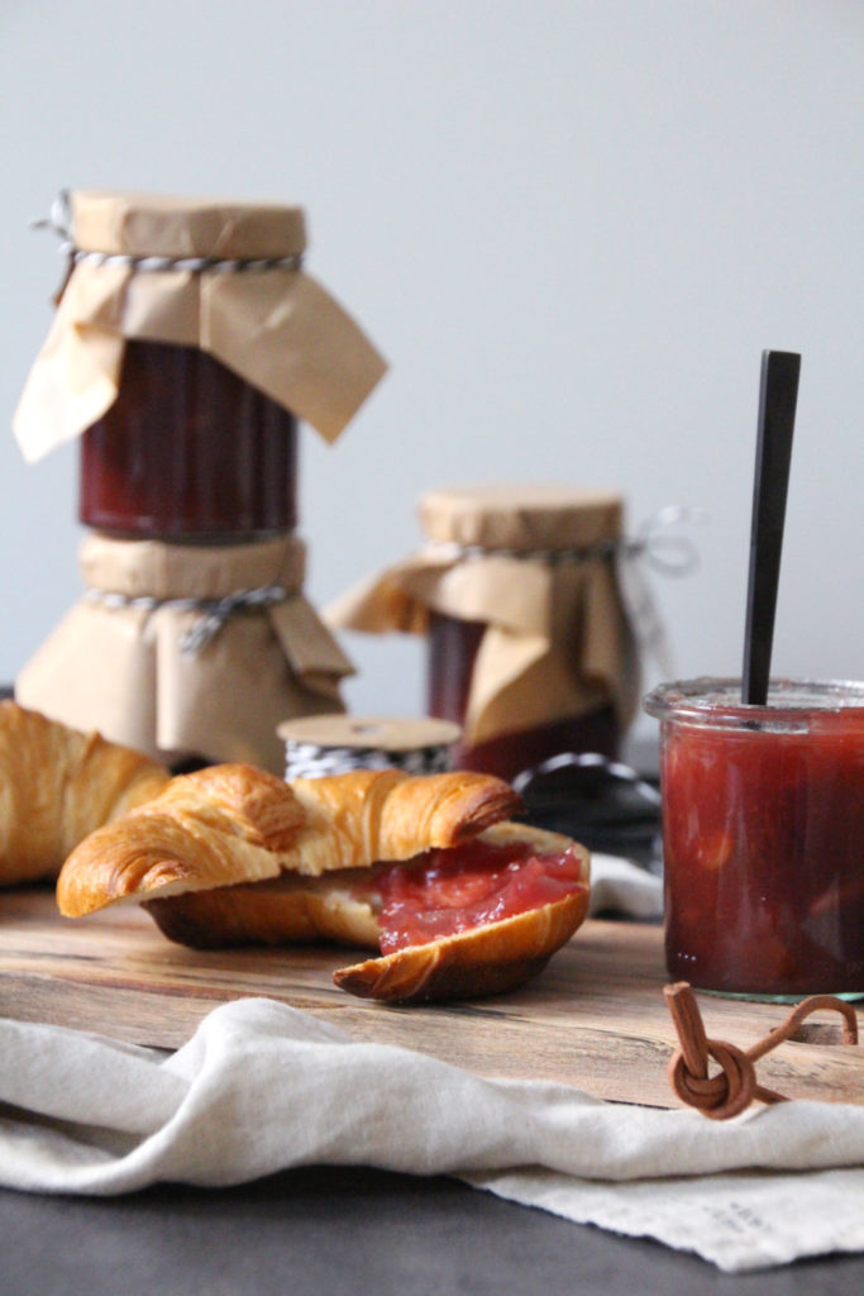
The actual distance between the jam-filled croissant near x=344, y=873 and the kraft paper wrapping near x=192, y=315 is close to 0.22 m.
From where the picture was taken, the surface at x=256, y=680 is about 0.87 m away.
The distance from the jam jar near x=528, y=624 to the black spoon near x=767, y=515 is 0.32 m.
